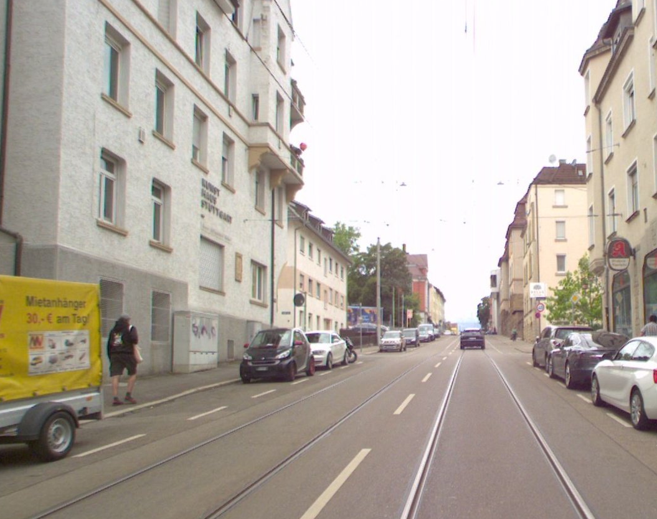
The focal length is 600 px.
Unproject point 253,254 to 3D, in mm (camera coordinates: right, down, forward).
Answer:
(-2806, -109, 26421)

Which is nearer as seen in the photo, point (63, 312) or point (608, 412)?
point (63, 312)

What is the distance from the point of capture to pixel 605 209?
24.8 meters

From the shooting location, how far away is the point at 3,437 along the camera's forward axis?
7.89 m

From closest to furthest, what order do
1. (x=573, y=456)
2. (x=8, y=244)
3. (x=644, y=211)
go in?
(x=573, y=456)
(x=8, y=244)
(x=644, y=211)

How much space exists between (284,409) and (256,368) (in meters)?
6.15

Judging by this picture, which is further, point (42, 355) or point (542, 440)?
point (42, 355)

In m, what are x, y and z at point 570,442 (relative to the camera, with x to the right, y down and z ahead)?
(3.09, 2.30, 7.09)

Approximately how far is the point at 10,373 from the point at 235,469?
9.13 ft

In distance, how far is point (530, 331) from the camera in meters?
56.9

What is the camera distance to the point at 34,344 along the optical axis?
8.01 metres

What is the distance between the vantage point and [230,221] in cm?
2420

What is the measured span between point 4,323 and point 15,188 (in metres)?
8.51

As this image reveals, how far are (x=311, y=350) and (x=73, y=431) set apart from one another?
11.7 meters

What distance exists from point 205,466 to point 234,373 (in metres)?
13.0

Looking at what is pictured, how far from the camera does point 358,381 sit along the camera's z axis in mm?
16816

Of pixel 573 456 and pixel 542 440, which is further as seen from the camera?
pixel 542 440

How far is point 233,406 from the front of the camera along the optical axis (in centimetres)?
1219

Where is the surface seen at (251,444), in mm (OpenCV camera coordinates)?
(-945, 2438, 8232)

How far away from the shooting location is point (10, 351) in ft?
25.1

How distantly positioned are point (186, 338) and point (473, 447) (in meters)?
13.4

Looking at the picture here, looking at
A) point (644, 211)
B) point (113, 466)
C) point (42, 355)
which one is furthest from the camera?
point (644, 211)

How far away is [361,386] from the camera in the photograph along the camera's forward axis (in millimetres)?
15343
